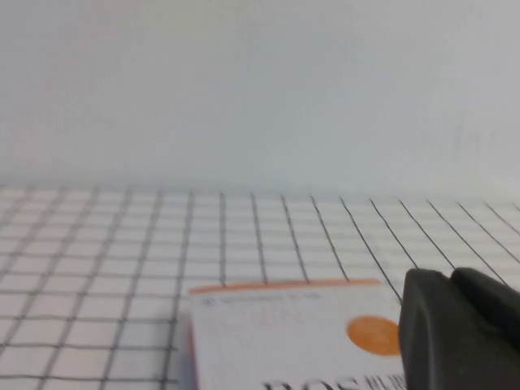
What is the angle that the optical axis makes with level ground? 23°
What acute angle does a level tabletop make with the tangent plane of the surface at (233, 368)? 2°
